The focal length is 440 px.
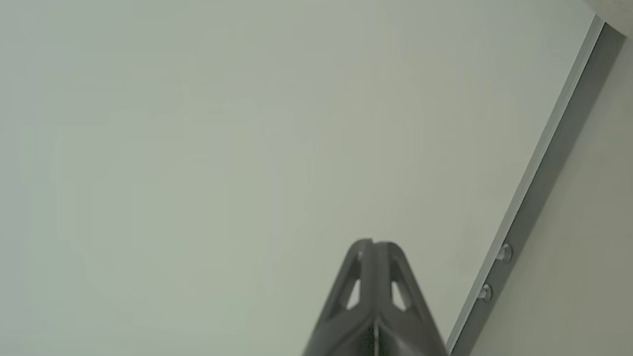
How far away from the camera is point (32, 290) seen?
729 millimetres

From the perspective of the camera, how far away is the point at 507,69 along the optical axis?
62.4 cm

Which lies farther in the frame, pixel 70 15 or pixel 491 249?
pixel 491 249

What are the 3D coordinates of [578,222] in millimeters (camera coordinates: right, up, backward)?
(417, -70, -652)

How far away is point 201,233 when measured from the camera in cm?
71.0

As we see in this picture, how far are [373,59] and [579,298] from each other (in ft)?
1.55

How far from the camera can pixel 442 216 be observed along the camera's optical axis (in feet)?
2.37

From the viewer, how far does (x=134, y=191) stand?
672 mm

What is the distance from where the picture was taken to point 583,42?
0.61m

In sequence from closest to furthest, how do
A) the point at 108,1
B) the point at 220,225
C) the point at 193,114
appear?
the point at 108,1 → the point at 193,114 → the point at 220,225

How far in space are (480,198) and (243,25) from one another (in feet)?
1.48

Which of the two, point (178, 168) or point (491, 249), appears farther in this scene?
point (491, 249)

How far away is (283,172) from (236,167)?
0.07 metres

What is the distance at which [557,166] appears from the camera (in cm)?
73.0

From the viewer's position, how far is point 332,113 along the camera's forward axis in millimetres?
642

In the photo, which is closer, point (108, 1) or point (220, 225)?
point (108, 1)

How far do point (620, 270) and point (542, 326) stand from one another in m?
0.19

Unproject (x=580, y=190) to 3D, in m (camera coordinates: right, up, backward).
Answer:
(0.426, -0.019, -0.663)

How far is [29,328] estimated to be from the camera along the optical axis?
0.76 m

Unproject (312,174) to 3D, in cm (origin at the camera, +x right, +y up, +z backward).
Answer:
(-0.4, 0.5, -68.0)

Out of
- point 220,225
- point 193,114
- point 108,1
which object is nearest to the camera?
point 108,1

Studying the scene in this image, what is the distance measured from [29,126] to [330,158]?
0.41 meters

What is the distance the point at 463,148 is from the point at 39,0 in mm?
594
